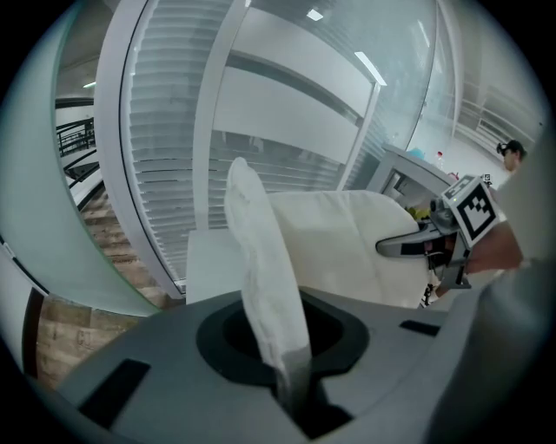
Query: What's the camera's distance to point x=204, y=223, in centimeters?
Result: 23.7 centimeters
Query: Estimate depth: point x=166, y=196. (in centimeters)
Result: 23.8 centimeters
Query: Say the depth of point x=354, y=205. (in centimeters)
Result: 19.8 centimeters
Query: What's the depth of point x=365, y=147 in this frame, in centimeters?
Result: 42.0 centimeters
Query: Based on this photo, what's the distance between point x=342, y=109 and point x=313, y=140, in centimeters?
Result: 11.3 centimeters
Query: How far do you reckon point x=166, y=196 is from point x=354, y=205, in centimeters?
Result: 37.8 centimeters
Query: For this image, determine the depth of point x=313, y=140. (in centimeters)
Result: 24.1 centimeters
